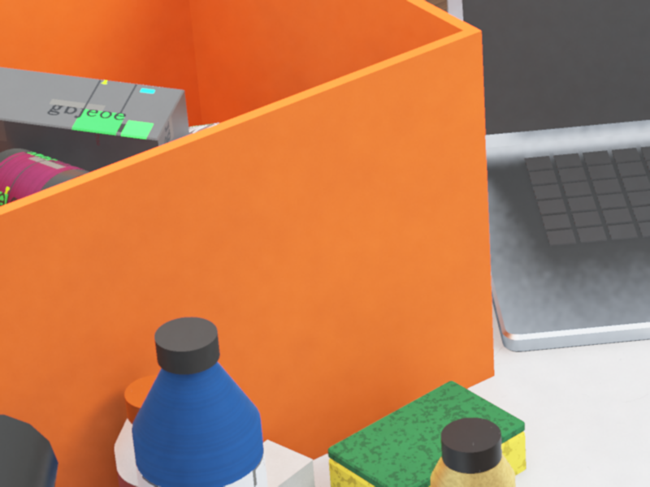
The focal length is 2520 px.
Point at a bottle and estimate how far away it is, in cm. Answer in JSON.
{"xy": [196, 416], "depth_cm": 118.3}
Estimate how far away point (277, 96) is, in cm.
152.8
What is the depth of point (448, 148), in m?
1.349
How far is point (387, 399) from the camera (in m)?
1.398
